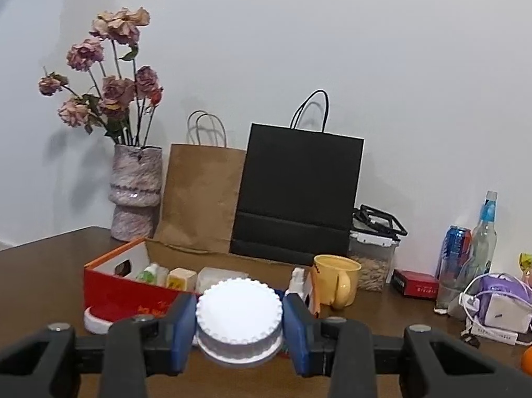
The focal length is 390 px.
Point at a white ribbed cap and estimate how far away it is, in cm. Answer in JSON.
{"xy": [239, 313], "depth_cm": 12.3}
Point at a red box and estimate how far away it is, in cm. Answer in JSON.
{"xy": [414, 284], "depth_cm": 79.9}
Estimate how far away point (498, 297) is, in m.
0.585
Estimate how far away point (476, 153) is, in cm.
82.7
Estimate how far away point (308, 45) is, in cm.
90.3
